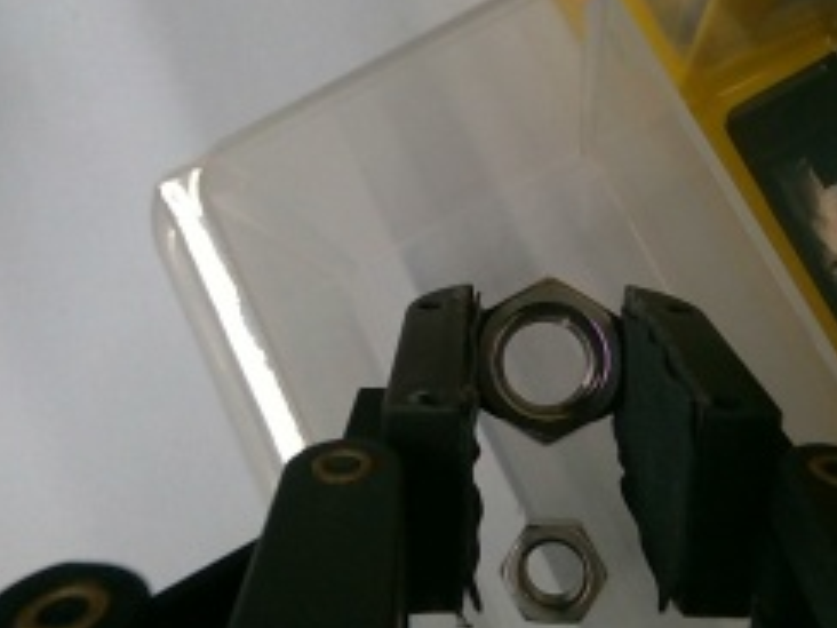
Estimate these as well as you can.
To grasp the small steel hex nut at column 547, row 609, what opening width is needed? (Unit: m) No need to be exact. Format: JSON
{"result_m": 0.02}

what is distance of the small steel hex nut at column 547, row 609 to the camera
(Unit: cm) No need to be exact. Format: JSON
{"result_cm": 16}

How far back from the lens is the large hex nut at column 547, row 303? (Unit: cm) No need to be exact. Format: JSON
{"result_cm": 11}

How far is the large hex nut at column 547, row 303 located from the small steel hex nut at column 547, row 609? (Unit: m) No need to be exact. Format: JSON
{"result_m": 0.08}

